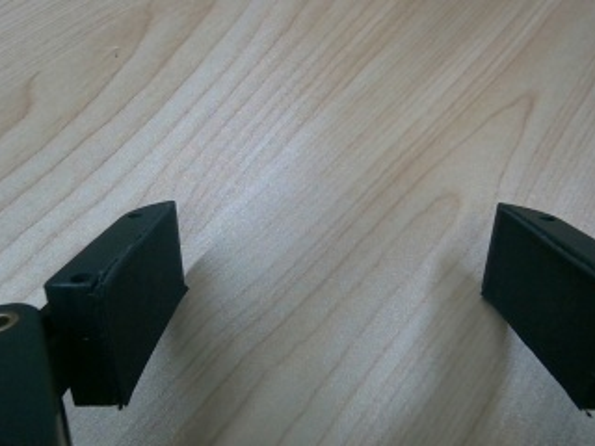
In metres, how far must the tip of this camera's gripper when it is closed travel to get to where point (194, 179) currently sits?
0.05

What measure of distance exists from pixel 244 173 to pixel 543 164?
0.294ft

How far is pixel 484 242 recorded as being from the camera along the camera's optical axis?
0.11 m

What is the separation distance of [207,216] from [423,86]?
8.2cm

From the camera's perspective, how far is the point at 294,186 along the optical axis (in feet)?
0.38

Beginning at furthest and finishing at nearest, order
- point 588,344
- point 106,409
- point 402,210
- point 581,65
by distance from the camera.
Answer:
point 581,65 > point 402,210 > point 106,409 > point 588,344

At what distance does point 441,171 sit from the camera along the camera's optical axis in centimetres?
11.9

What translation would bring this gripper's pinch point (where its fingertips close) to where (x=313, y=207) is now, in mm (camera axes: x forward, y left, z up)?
(1, 7, 11)

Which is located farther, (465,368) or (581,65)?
(581,65)

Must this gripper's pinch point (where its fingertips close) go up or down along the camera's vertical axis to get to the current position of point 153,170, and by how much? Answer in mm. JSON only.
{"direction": "up", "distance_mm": 22}

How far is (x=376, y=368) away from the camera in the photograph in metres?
0.10

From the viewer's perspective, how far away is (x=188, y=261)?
0.11 m

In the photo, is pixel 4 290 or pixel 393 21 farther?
pixel 393 21

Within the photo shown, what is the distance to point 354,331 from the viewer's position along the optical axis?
0.324ft

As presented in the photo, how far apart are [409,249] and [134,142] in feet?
0.29

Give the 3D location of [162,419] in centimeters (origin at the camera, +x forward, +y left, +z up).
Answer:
(9.1, 3.0, -4.4)

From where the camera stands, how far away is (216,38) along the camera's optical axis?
5.65 inches

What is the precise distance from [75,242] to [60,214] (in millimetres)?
11

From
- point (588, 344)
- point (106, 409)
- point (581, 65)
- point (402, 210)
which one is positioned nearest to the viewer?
point (588, 344)

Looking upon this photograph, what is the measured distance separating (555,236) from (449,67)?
85mm

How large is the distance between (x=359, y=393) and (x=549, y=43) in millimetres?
137

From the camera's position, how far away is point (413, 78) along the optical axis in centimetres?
13.5

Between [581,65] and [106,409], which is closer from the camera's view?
[106,409]

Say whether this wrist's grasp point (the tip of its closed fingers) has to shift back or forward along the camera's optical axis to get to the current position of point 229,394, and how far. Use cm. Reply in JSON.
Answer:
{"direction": "back", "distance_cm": 2.0}

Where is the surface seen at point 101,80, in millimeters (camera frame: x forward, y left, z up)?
(135, 66, 48)

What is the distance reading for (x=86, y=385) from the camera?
0.203 feet

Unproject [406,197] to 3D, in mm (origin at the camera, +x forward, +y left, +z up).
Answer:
(115, -31, 7)
